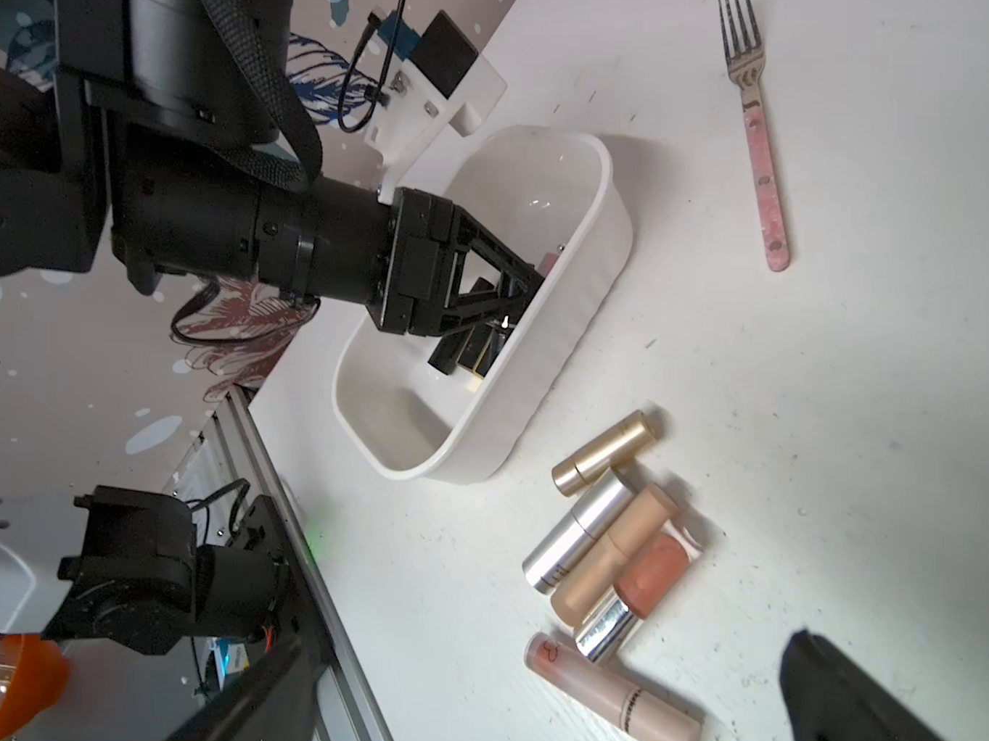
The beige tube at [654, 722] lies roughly 6.1 in from the fingertips.
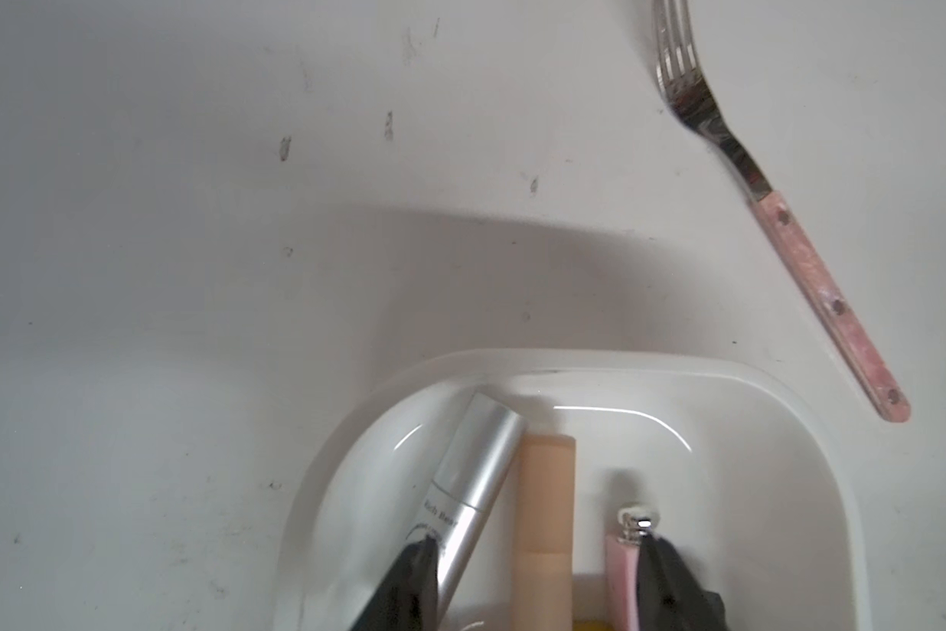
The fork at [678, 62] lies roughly 8.3 in from the fingertips.
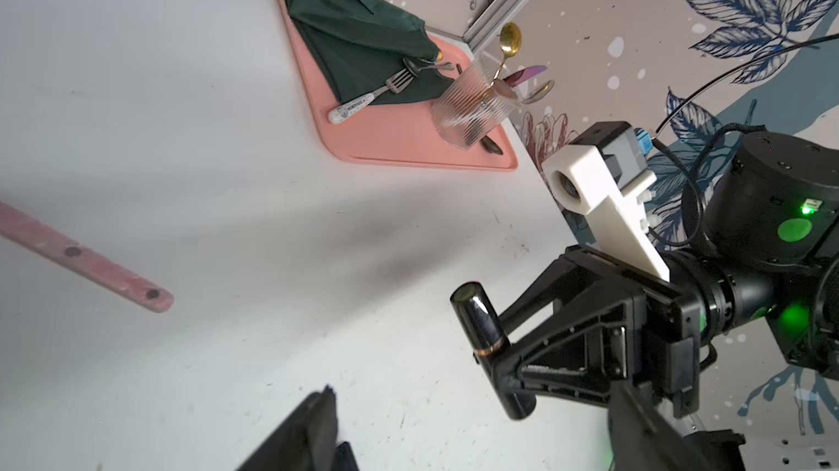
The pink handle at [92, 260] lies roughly 10.3 in from the fingertips.
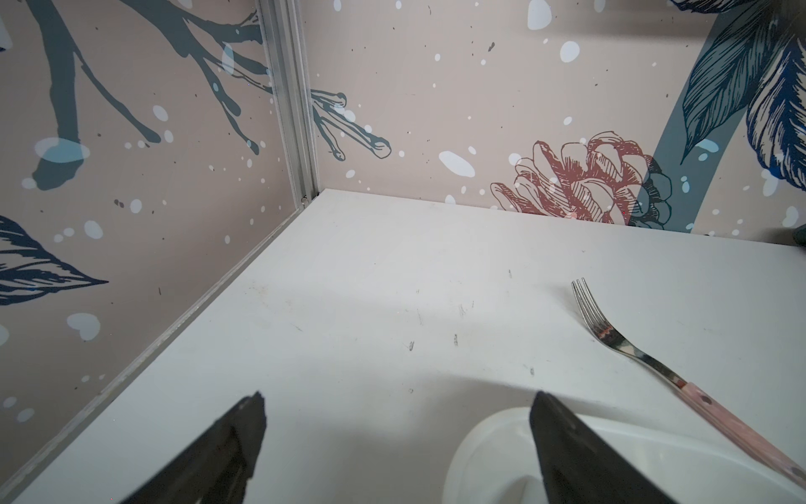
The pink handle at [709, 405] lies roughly 9.7 in from the fingertips.
